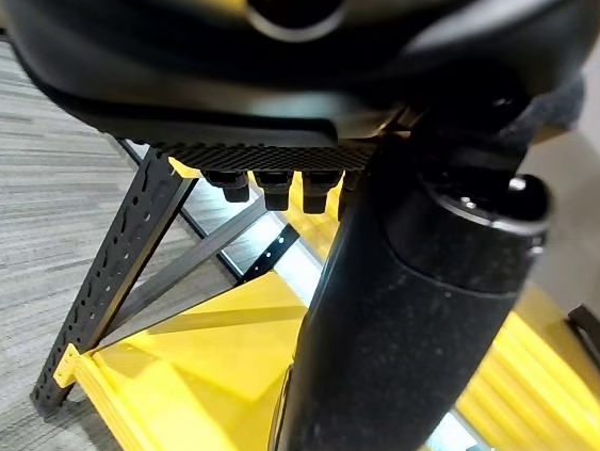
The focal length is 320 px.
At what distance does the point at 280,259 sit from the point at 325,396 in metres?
0.771

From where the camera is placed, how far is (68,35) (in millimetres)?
43

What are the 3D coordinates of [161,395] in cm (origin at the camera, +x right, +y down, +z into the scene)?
(-19.2, 23.6, 45.0)

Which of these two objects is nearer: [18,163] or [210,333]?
[210,333]

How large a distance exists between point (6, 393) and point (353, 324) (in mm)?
698

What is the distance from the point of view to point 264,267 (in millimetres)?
833

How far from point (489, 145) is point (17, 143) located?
1.193 metres

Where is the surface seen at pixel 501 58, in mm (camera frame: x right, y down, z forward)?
(31, -26, 50)

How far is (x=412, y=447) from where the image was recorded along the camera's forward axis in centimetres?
8.0

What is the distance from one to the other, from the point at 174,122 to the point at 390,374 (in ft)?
0.229

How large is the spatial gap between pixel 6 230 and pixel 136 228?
588 mm

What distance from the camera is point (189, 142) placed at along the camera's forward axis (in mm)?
69

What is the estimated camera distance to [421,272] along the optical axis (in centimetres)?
6.4

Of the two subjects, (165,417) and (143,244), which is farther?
(165,417)

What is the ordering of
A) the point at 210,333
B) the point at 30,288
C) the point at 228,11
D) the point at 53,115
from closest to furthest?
1. the point at 228,11
2. the point at 210,333
3. the point at 30,288
4. the point at 53,115

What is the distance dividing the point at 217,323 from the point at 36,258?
1.467ft

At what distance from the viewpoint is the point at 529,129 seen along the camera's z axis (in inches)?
2.41

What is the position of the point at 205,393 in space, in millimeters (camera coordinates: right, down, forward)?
(-142, 252, 484)

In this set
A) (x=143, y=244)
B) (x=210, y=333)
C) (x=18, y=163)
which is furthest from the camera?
(x=18, y=163)

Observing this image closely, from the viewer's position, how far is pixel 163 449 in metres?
0.402

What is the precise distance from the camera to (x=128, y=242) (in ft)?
1.154

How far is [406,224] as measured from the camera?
63 mm

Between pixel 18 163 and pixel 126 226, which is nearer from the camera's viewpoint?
pixel 126 226
